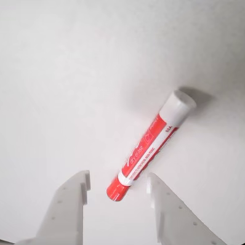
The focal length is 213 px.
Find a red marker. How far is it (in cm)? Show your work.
Pixel: (150, 145)
Edge pixels: (140, 140), (157, 153)
Size in pixels = √((157 − 140)² + (153 − 140)²) = 21 px
Physical size ≈ 1.7 cm
Depth = focal length × physical size ÷ size in pixels = 213 × 1.7 ÷ 21 = 17.2 cm
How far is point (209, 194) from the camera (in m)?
0.219
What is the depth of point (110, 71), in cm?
14.7
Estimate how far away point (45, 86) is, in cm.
15.8
